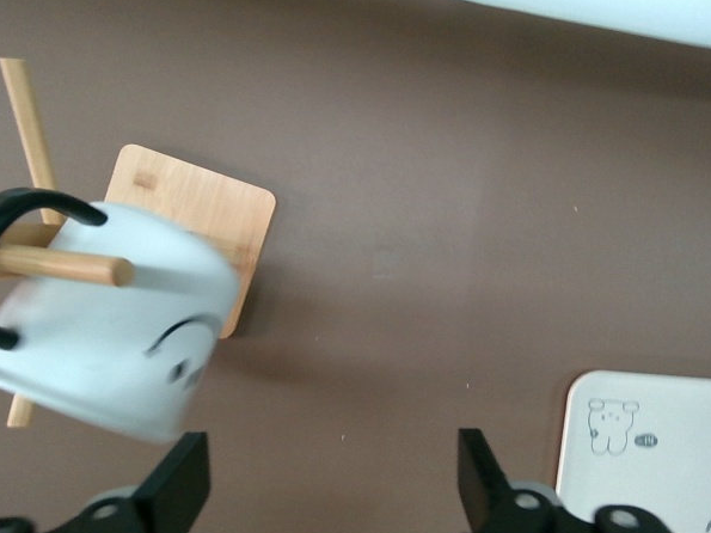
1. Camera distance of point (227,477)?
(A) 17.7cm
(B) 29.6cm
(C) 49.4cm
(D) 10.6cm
(C)
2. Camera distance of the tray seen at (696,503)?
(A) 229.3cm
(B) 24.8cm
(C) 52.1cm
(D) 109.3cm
(C)
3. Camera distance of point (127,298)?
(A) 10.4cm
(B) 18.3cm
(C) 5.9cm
(B)
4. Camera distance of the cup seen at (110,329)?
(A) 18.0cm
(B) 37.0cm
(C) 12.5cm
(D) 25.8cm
(A)
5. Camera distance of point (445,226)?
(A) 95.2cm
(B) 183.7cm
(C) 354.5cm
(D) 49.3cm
(D)
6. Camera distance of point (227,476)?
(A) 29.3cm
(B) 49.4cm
(B)
